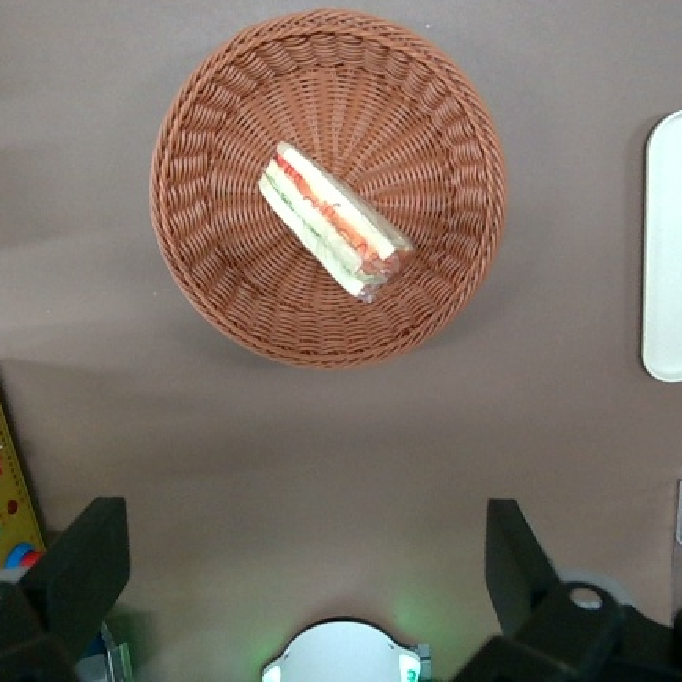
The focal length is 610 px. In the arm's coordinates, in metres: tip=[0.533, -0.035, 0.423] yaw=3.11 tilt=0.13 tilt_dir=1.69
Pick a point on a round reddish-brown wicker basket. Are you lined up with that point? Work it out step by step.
Round reddish-brown wicker basket: pixel (216, 102)
Going straight down, the gripper lands at: (330, 263)
Offset right in the image: about -0.092 m
Offset up in the image: about 0.120 m
Image right, in the arm's axes = (cos(yaw), sin(yaw)) = (cos(3.11), sin(3.11)) = (-1.000, 0.032)
Image up, in the arm's axes = (-sin(yaw), cos(yaw)) = (-0.032, -1.000)
Move = offset right * image right + offset up * image up = -0.092 * (-1.000, 0.032) + 0.120 * (-0.032, -1.000) = (0.088, -0.123) m
Goal = tip + move = (0.533, -0.035) + (0.088, -0.123) = (0.621, -0.158) m
Distance to move = sqrt(0.088^2 + (-0.123)^2) = 0.151 m
Lined up (within 0.02 m)? 0.151 >= 0.02, so no
